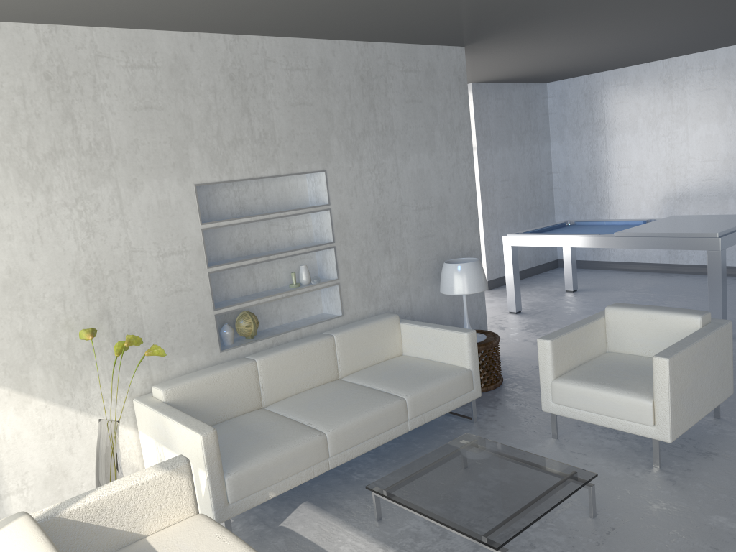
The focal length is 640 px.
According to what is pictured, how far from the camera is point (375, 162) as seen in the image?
4450 mm

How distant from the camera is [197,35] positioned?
355cm

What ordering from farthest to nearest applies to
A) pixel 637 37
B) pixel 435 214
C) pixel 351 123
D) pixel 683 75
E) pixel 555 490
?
pixel 683 75 → pixel 637 37 → pixel 435 214 → pixel 351 123 → pixel 555 490

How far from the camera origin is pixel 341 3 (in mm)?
3274

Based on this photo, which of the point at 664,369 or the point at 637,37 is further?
the point at 637,37

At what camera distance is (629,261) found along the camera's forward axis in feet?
26.5

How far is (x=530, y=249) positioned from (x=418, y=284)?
13.4ft

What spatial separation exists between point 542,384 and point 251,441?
1667 millimetres

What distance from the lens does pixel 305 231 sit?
14.3ft

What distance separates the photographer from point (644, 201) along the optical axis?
780 centimetres

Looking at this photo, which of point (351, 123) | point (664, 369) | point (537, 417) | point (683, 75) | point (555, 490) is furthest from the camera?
point (683, 75)

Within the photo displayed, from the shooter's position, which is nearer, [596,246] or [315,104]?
[315,104]

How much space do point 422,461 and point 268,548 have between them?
0.84 metres

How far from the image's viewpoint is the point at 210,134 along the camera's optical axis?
11.9 ft

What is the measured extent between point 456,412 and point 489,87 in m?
4.82

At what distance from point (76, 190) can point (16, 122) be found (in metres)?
0.40

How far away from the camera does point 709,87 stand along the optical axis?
23.0 feet

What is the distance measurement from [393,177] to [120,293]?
208 cm

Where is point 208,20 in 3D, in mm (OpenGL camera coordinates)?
(-832, 1330, -3318)

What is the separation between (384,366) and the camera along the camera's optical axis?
4.13 meters

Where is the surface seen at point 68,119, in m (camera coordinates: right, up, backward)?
(-1.47, 0.77, -3.14)

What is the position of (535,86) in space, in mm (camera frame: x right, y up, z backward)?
(2193, 2475, -8329)

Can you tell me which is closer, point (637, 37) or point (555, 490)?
point (555, 490)
